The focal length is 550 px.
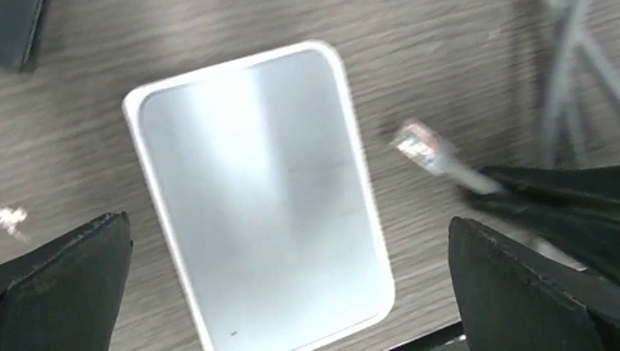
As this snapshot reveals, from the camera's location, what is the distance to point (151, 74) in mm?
180

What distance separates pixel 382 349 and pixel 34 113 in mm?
160

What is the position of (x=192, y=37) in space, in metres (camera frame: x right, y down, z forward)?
(-0.040, -0.047, 0.181)

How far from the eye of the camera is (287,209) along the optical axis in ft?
0.592

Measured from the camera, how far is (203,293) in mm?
176

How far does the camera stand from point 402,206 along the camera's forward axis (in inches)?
8.62

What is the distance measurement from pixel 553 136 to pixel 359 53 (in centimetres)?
9.8

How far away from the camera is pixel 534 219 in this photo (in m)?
0.194

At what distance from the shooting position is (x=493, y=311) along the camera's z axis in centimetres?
11.7

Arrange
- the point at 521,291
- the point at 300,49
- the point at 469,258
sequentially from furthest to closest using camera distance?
the point at 300,49 → the point at 469,258 → the point at 521,291

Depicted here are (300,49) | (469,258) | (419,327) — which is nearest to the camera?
(469,258)

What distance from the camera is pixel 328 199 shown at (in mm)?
184

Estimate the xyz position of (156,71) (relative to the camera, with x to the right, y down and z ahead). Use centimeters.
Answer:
(-5.1, -3.5, 18.0)

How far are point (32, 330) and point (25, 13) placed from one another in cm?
9.0

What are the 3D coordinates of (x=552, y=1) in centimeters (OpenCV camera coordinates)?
(10.0, -7.2, 22.4)

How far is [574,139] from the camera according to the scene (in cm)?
24.0

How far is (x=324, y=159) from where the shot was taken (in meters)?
0.181

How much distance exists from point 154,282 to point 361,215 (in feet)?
0.252

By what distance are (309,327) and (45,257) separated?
0.104 meters

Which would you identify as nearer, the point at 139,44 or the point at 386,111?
the point at 139,44

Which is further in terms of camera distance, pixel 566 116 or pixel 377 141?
pixel 566 116

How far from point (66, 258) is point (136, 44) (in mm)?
91
